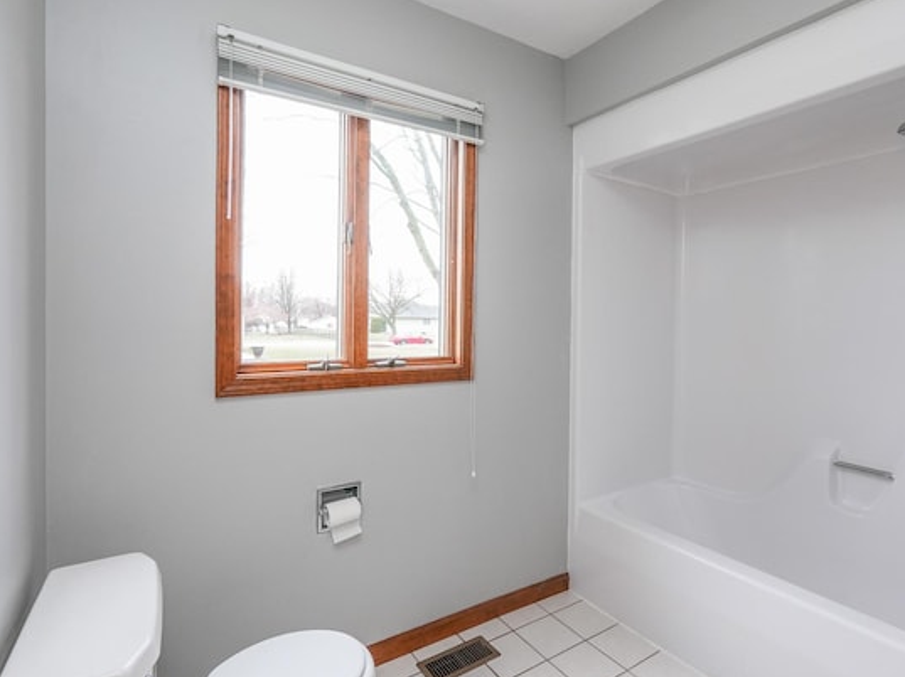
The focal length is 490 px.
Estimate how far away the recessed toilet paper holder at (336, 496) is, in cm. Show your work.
Edge pixels: (325, 487), (325, 532)
Real span ≈ 16.2 cm
Span in the image = 532 - 487 = 45 px
Depth = focal length · real span / span in the image = 490 · 16.2 / 45 = 176.4 cm
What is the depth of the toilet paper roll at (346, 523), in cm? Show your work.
Edge pixels: (343, 498), (343, 542)
Real span ≈ 15.6 cm
Span in the image = 542 - 498 = 44 px
Depth = focal length · real span / span in the image = 490 · 15.6 / 44 = 173.7 cm
